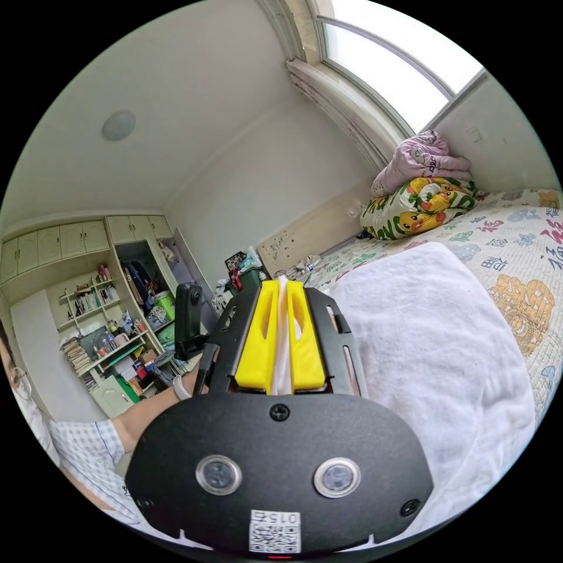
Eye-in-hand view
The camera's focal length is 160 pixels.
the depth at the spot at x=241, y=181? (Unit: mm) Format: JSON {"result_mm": 2943}
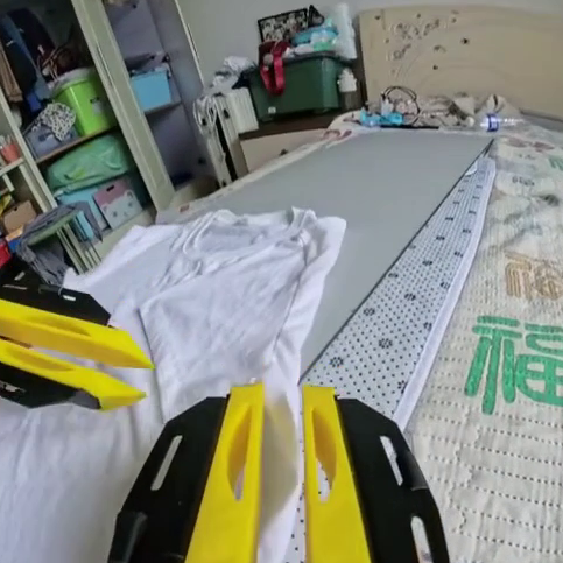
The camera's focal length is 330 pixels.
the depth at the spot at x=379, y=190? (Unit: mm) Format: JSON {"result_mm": 725}
